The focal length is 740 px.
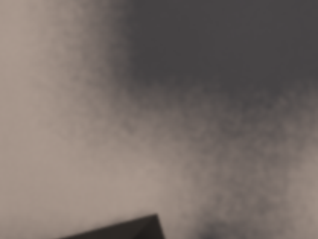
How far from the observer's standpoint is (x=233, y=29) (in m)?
0.141

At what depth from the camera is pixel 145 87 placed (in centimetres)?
14.6

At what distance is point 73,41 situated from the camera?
0.486 ft

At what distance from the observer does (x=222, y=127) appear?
0.471ft
